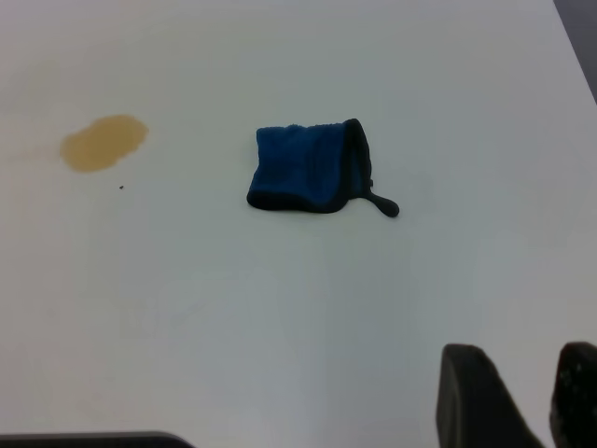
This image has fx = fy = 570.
> Report the depth value at the tea stain near 104,142. (Unit: inches)
It's roughly 24 inches from the lens.
> Which has more distance from the camera: point 316,367 or the blue rag near 309,167?
It would be the blue rag near 309,167.
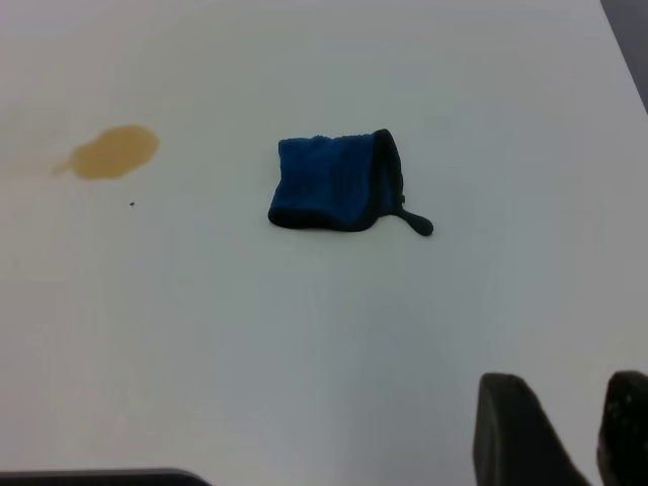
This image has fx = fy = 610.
> Report the depth value at the stain near 109,153. (Unit: inches)
It's roughly 24 inches from the lens.
> Which has more distance from the camera: point 534,45 or the rag near 334,184?
It would be point 534,45.
